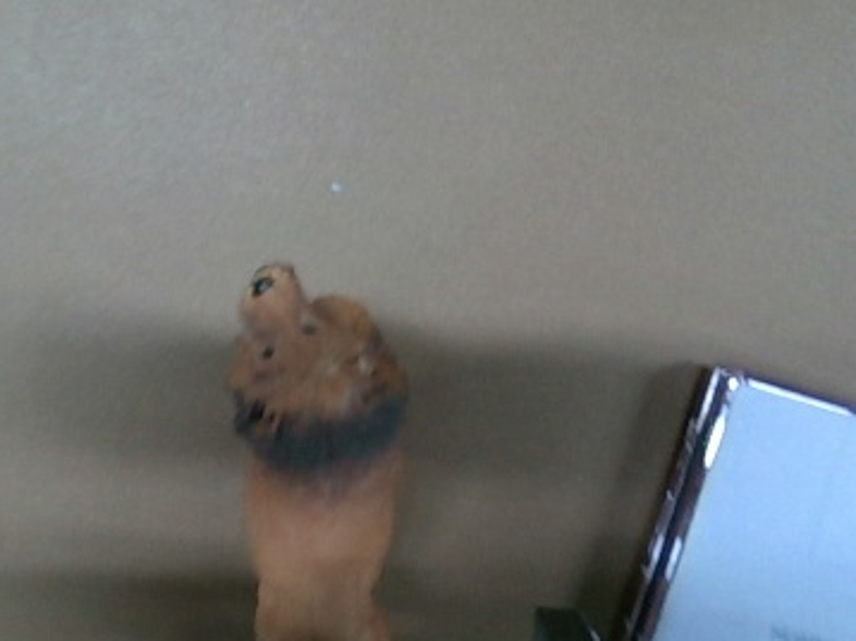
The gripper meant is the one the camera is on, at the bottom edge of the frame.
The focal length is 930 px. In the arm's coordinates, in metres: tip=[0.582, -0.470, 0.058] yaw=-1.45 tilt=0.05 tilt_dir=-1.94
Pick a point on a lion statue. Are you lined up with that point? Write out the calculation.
Lion statue: pixel (314, 520)
Spot straight below the gripper: (264, 590)
Gap right in the picture ≈ 0.009 m
Gap up in the picture ≈ 0.017 m
Picture right, in the arm's axes = (cos(yaw), sin(yaw)) = (cos(-1.45), sin(-1.45)) = (0.121, -0.993)
Picture up, in the arm's axes = (-sin(yaw), cos(yaw)) = (0.993, 0.121)
Move = gap right × picture right + gap up × picture up = 0.009 × (0.121, -0.993) + 0.017 × (0.993, 0.121) = (0.018, -0.007) m
New position = tip + move = (0.582, -0.470) + (0.018, -0.007) = (0.600, -0.477) m
Distance to move = √(0.018² + (-0.007)²) = 0.019 m
Lined up (within 0.02 m)? 0.019 < 0.02, so yes
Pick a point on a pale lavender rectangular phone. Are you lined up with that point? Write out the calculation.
Pale lavender rectangular phone: pixel (811, 570)
Spot straight below the gripper: (264, 590)
Gap right in the picture ≈ 0.135 m
Gap up in the picture ≈ -0.020 m (as if seen from straight overhead; perspective puts the point's pixel above the landing spot)
Picture right, in the arm's axes = (cos(yaw), sin(yaw)) = (cos(-1.45), sin(-1.45)) = (0.121, -0.993)
Picture up, in the arm's axes = (-sin(yaw), cos(yaw)) = (0.993, 0.121)
Move = gap right × picture right + gap up × picture up = 0.135 × (0.121, -0.993) + (-0.020) × (0.993, 0.121) = (-0.004, -0.136) m
New position = tip + move = (0.582, -0.470) + (-0.004, -0.136) = (0.578, -0.606) m
Distance to move = √((-0.004)² + (-0.136)²) = 0.136 m
Lined up (within 0.02 m)? 0.136 ≥ 0.02, so no
